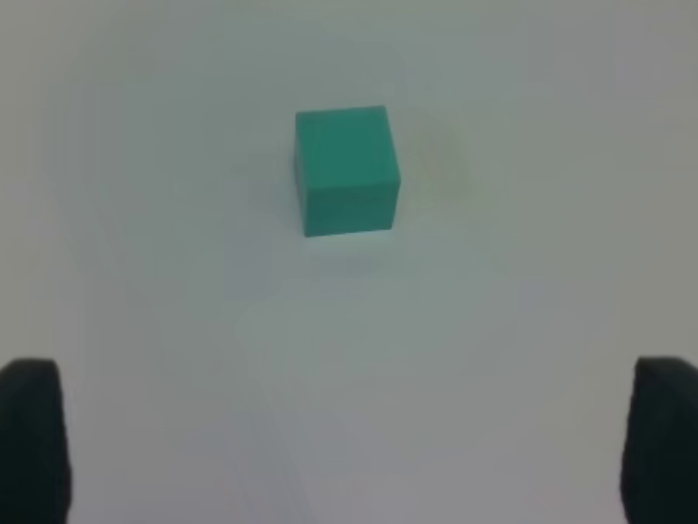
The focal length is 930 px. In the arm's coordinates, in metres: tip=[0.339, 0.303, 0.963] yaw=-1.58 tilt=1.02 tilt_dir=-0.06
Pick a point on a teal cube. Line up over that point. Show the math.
Teal cube: pixel (346, 170)
Spot straight below the gripper: below the picture
Error right in the picture ≈ 0.021 m
Error up in the picture ≈ 0.173 m
Picture right, in the arm's axes = (cos(yaw), sin(yaw)) = (cos(-1.58), sin(-1.58)) = (-0.009, -1.000)
Picture up, in the arm's axes = (-sin(yaw), cos(yaw)) = (1.000, -0.009)
Move = error right × picture right + error up × picture up = 0.021 × (-0.009, -1.000) + 0.173 × (1.000, -0.009) = (0.173, -0.023) m
Goal = tip + move = (0.339, 0.303) + (0.173, -0.023) = (0.512, 0.280) m
Length of the move = √(0.173² + (-0.023)²) = 0.175 m
Lined up already (within 0.02 m)? 0.175 ≥ 0.02, so no
